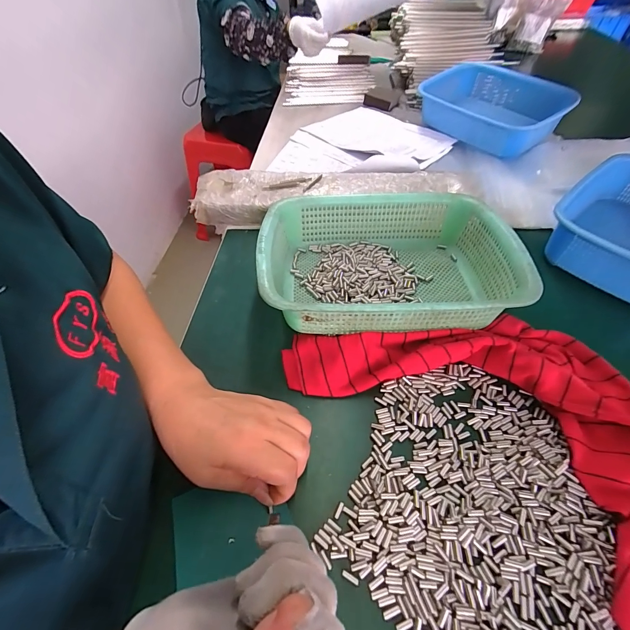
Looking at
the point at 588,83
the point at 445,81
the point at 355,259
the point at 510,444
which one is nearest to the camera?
the point at 510,444

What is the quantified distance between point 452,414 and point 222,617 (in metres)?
0.251

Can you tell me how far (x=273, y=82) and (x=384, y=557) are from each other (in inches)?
55.35

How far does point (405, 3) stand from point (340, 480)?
4.432 feet

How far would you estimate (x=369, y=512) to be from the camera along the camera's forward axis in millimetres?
272

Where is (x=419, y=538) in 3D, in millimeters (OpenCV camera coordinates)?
(84, 179, 262)

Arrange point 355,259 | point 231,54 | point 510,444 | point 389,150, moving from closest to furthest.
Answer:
point 510,444
point 355,259
point 389,150
point 231,54

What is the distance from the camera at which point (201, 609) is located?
18.1 centimetres

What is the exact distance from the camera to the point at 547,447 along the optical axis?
30.2 cm

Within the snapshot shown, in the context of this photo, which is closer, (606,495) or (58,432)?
(58,432)

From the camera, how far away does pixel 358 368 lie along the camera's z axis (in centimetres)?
35.4

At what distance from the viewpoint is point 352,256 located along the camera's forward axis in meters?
0.462

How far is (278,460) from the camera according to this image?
0.845 feet

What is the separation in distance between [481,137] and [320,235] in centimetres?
45.3

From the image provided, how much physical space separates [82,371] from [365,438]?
0.240 meters

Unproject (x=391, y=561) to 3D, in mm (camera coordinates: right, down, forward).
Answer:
(59, 190, 252)

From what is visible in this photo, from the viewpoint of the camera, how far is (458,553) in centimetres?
25.5

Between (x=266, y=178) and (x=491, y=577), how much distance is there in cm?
57.3

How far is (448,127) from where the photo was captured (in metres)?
0.723

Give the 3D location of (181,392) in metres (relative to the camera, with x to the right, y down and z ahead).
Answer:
(-0.115, 0.066, 0.281)

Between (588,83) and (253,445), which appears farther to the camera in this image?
(588,83)

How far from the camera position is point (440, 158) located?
0.686 meters
